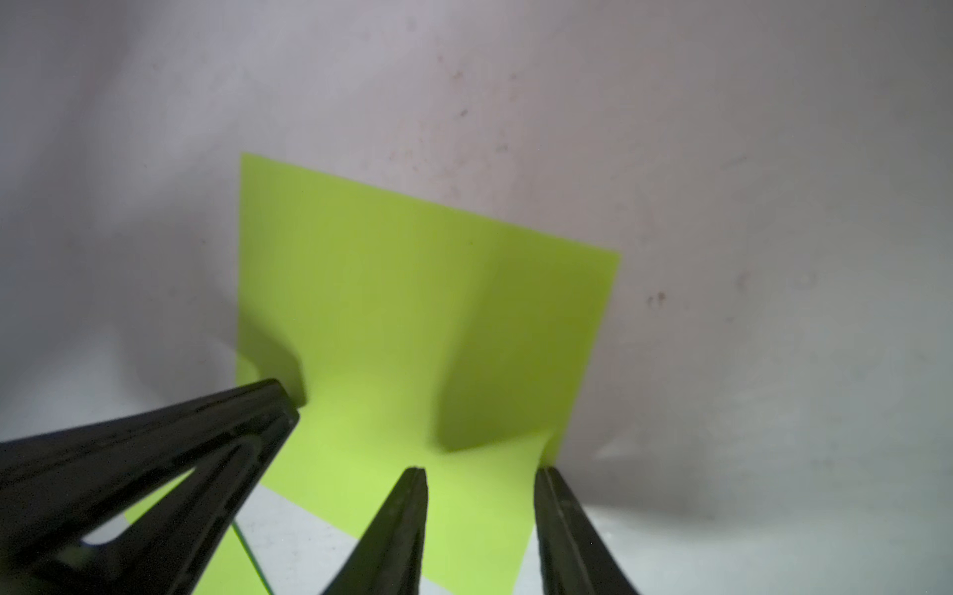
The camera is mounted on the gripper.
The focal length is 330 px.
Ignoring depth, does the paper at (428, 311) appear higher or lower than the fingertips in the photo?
higher
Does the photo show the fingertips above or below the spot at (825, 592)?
above
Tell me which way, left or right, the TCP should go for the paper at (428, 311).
left
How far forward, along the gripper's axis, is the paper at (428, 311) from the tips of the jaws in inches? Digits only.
0.8
